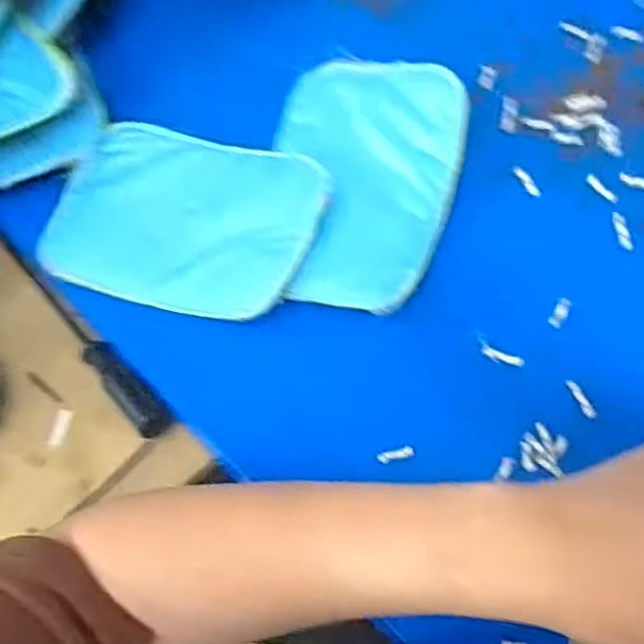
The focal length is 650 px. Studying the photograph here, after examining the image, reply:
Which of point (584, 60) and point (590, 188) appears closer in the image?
point (590, 188)

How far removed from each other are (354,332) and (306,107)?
0.196 m

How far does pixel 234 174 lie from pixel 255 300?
12.0 centimetres

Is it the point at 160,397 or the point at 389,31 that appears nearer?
the point at 160,397

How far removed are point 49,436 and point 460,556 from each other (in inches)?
14.77

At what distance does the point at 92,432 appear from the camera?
50.2cm

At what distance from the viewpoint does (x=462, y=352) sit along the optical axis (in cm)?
45.3

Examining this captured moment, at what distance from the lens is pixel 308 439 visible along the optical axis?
45.6cm

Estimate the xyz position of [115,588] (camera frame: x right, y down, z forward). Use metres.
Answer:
(-0.088, 0.117, 0.281)

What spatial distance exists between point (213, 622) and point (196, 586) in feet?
0.059

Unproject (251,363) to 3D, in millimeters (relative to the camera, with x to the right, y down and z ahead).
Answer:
(-47, 34, 476)

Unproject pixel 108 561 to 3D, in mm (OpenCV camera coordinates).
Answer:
(-94, 108, 291)

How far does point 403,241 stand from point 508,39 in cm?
22.6

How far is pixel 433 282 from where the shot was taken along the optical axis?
18.79 inches

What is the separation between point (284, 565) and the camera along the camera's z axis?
0.267 metres

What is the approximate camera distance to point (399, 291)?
47.4 cm

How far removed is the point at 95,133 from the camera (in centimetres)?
59.4

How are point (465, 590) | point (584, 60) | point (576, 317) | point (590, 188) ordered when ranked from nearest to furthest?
point (465, 590) < point (576, 317) < point (590, 188) < point (584, 60)

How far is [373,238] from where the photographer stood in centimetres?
49.6

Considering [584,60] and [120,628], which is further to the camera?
[584,60]

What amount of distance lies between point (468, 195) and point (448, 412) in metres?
0.171

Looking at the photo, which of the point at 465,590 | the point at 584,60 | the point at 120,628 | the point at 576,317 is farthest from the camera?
the point at 584,60

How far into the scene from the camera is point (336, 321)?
0.474 metres
